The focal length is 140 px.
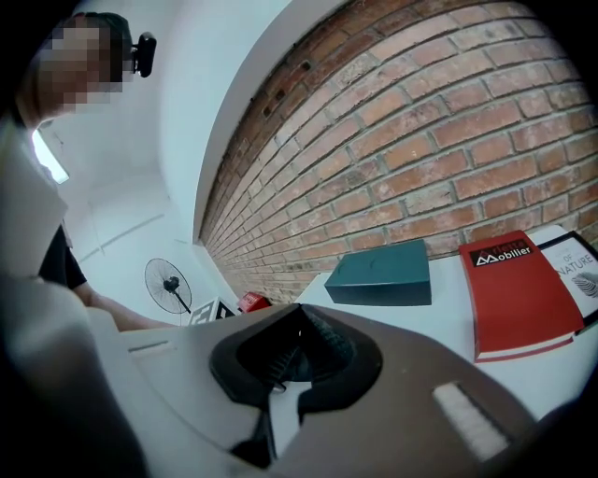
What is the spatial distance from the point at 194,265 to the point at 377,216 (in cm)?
266.4

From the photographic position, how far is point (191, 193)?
0.830 metres

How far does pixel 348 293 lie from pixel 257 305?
3.562 ft

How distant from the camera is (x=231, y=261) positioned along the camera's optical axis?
1.397 metres

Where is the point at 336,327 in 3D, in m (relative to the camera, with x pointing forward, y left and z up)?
(0.071, -0.020, -0.051)

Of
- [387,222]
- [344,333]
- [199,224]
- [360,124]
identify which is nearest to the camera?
[344,333]

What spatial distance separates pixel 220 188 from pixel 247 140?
45.6 centimetres

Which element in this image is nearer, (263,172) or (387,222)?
(387,222)

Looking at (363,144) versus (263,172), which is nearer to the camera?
(363,144)

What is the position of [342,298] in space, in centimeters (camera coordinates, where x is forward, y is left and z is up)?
(34.2, -10.8, -16.0)

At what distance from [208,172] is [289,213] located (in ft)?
1.692

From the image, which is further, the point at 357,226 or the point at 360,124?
the point at 357,226

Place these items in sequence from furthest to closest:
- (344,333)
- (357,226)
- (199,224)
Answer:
(199,224) > (357,226) > (344,333)

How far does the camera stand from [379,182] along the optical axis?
12.02 inches

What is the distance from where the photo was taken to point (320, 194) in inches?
16.75

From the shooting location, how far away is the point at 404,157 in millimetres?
245

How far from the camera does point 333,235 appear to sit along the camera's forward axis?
0.464m

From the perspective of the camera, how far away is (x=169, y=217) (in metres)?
1.885

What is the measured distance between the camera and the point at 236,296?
229.2cm

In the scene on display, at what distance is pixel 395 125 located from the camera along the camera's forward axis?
0.731 ft

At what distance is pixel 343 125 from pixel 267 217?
0.480 metres

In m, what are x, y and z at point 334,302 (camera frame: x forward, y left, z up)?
(0.373, -0.094, -0.184)

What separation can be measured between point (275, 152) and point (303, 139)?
128 millimetres
